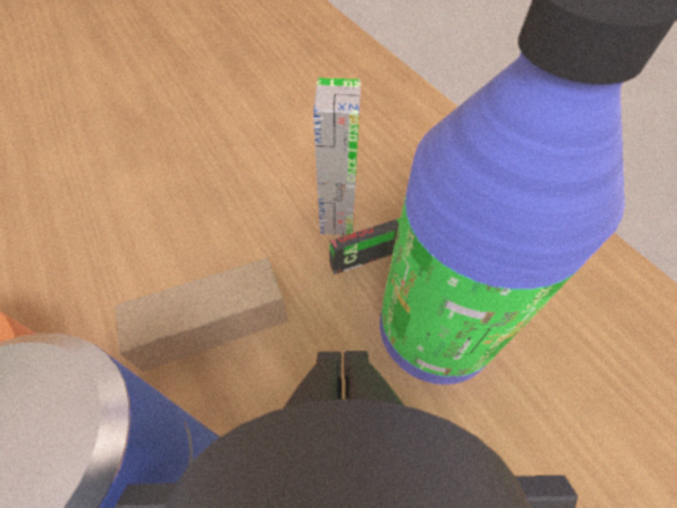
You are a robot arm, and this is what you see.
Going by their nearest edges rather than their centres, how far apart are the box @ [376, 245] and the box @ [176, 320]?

about 38 millimeters

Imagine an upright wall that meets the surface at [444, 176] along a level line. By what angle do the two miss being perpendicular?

about 60 degrees

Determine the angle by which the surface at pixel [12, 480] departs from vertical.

about 90 degrees

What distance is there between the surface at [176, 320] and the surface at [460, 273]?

about 148 millimeters

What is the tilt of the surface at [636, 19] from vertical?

about 89 degrees

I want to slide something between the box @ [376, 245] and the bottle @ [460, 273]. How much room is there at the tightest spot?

about 22 millimeters

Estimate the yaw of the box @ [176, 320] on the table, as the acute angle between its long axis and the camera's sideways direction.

about 21 degrees

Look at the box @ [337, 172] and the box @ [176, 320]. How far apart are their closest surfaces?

about 48 millimeters

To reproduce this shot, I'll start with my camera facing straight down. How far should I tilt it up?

about 34 degrees

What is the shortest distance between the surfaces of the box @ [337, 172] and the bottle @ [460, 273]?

about 50 millimeters

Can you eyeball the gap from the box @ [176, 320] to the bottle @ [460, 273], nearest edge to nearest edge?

about 55 millimeters

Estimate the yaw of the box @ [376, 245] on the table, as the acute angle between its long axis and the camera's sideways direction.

about 22 degrees

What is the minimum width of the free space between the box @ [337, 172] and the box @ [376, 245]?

about 17 millimeters

